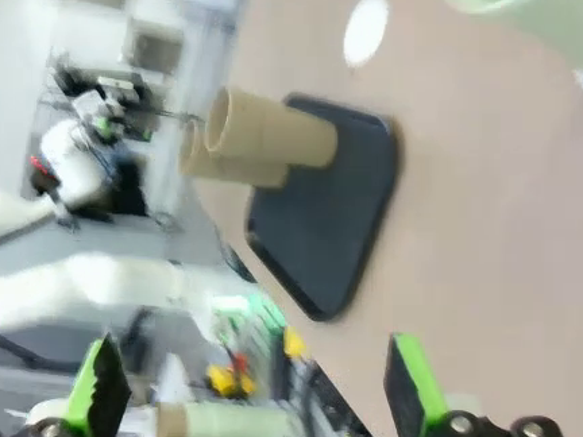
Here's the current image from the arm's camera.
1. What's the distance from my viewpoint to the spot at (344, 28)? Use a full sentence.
The z-distance from the camera to the spot at (344, 28) is 67.1 centimetres.
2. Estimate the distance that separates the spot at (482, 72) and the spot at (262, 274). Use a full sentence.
The direct distance between the spot at (482, 72) and the spot at (262, 274) works out to 47.2 centimetres.
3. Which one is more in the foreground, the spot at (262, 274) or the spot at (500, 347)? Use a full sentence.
The nearer to the camera, of the spot at (262, 274) and the spot at (500, 347), is the spot at (500, 347).
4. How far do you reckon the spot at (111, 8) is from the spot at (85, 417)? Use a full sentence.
The distance separating the spot at (111, 8) and the spot at (85, 417) is roughly 430.0 centimetres.
